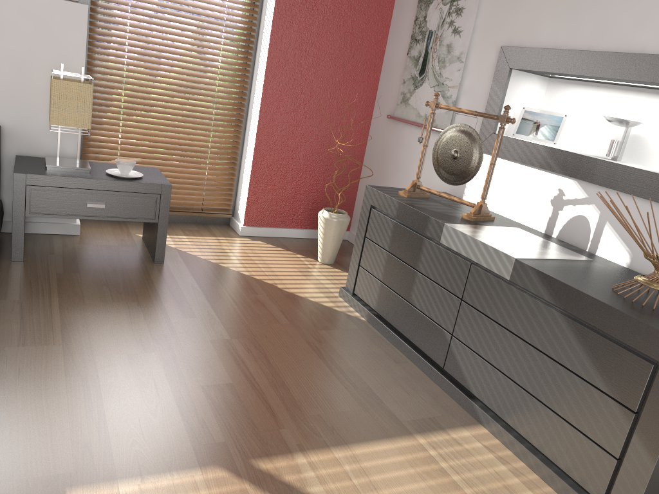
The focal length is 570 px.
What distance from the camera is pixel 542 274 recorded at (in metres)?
1.85

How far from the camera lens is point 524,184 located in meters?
2.65

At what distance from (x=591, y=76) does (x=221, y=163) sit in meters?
2.24

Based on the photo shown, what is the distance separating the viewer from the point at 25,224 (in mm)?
3032

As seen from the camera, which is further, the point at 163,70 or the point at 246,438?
the point at 163,70

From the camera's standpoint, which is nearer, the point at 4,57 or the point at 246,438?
the point at 246,438

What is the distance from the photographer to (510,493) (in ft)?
5.60

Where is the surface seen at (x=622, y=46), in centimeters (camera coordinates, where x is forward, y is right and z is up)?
(223, 115, 78)

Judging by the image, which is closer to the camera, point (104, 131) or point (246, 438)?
point (246, 438)

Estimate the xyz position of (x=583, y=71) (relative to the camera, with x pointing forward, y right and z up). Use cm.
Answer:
(237, 105, 73)

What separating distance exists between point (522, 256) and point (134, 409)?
1.38 metres

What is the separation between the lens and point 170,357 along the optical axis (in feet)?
6.88

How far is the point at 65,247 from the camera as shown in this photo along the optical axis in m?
2.95

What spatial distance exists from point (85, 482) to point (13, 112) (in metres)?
2.13

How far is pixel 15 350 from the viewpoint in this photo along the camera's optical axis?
1.96m

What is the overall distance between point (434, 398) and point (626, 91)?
1.57 metres

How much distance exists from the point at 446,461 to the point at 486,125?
1719 mm

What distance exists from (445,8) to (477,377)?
2.11m

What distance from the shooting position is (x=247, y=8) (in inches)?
138

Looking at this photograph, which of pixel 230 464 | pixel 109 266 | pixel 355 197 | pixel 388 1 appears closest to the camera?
pixel 230 464

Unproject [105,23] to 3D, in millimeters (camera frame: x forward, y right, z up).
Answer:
(3198, -1253, 1253)

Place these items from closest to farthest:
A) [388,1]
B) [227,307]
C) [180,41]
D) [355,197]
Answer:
[227,307]
[180,41]
[388,1]
[355,197]

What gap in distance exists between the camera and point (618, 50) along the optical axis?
2.24m
